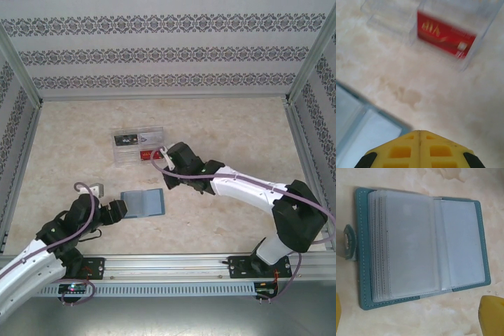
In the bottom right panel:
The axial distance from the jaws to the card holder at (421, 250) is 9 cm.
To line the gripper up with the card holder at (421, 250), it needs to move 1 cm to the right.
